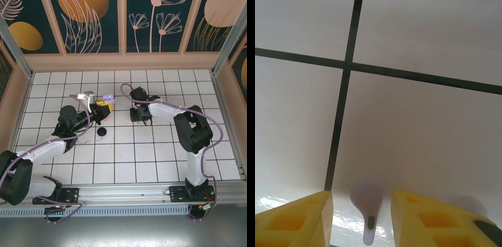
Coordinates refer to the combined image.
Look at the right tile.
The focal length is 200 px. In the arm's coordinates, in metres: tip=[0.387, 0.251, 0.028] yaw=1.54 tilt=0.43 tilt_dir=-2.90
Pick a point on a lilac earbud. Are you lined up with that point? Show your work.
Lilac earbud: pixel (366, 202)
Spot straight below the gripper: (364, 189)
Gap right in the picture ≈ 0.001 m
Gap up in the picture ≈ -0.006 m
Picture right, in the arm's axes = (cos(yaw), sin(yaw)) = (cos(1.54), sin(1.54)) = (0.031, 1.000)
Picture up, in the arm's axes = (-sin(yaw), cos(yaw)) = (-1.000, 0.031)
Move = gap right × picture right + gap up × picture up = 0.001 × (0.031, 1.000) + (-0.006) × (-1.000, 0.031) = (0.006, 0.001) m
Goal = tip + move = (0.387, 0.251) + (0.006, 0.001) = (0.393, 0.252) m
Length of the move = √(0.006² + 0.001²) = 0.006 m
Lined up (within 0.02 m)? 0.006 < 0.02, so yes
